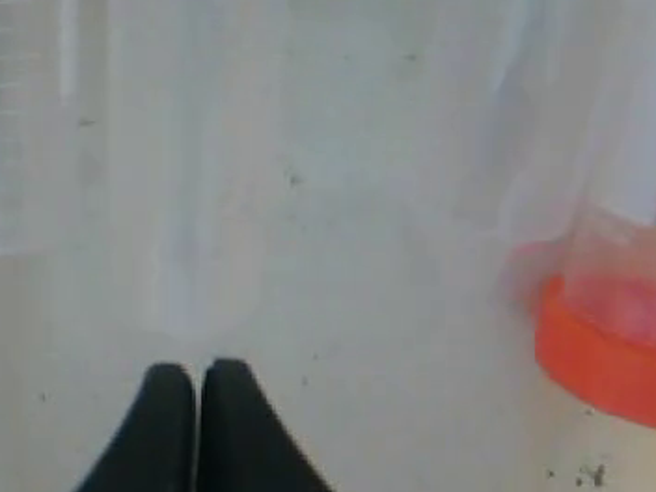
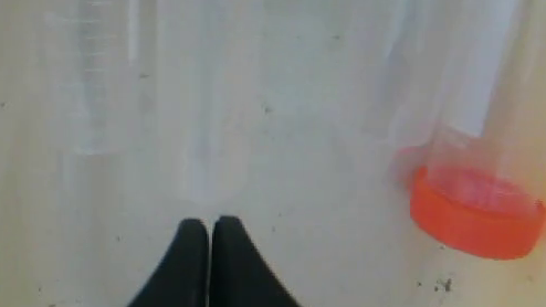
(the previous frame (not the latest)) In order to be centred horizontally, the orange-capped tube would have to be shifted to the left.
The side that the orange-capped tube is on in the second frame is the right.
